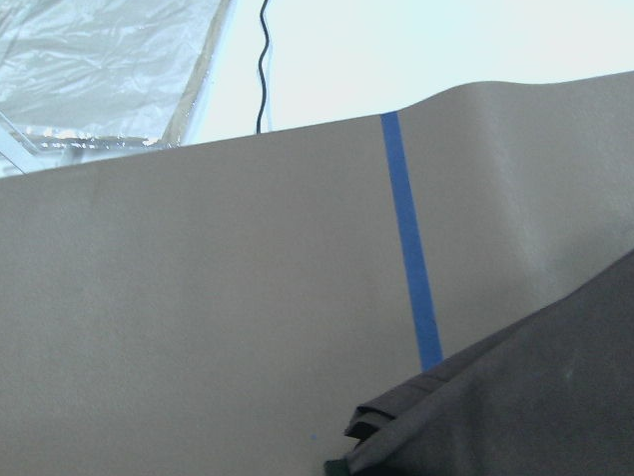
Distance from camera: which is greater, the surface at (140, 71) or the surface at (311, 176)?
the surface at (140, 71)
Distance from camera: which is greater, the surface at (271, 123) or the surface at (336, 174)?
the surface at (271, 123)
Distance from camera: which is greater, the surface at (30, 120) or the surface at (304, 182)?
the surface at (30, 120)
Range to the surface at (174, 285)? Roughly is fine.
~10in
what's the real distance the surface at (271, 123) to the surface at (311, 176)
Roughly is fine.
~7in
